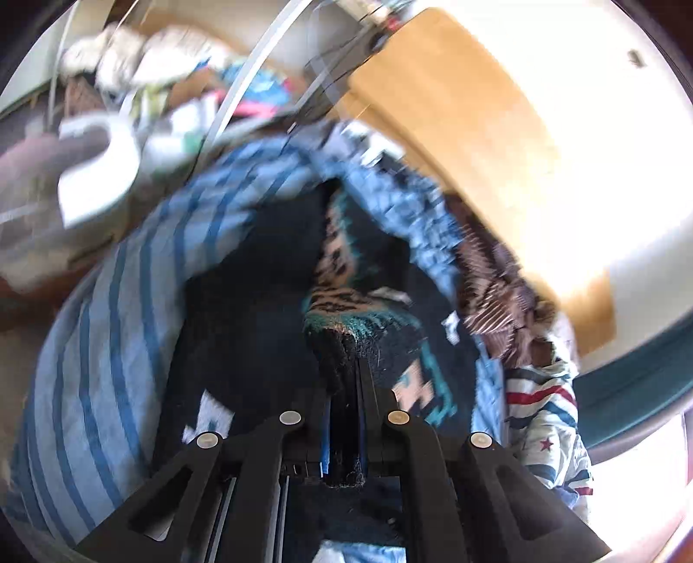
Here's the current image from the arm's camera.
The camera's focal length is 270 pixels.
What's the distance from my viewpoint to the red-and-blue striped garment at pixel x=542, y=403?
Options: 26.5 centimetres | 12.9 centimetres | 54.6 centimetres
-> 54.6 centimetres
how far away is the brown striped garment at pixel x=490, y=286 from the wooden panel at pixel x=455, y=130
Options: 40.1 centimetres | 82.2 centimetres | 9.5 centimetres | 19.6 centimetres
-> 40.1 centimetres
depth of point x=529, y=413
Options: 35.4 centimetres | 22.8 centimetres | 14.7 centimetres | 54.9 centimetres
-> 54.9 centimetres
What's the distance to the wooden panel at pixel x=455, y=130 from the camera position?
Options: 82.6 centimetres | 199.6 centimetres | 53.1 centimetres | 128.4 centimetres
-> 53.1 centimetres
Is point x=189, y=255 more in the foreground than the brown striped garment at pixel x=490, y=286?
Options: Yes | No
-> Yes
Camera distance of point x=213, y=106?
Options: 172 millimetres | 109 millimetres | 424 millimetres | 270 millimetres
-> 424 millimetres
